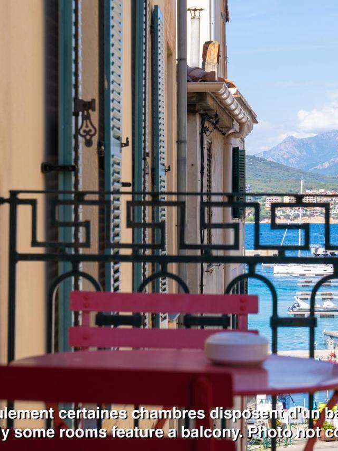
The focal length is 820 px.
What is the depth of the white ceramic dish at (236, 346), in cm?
230.3
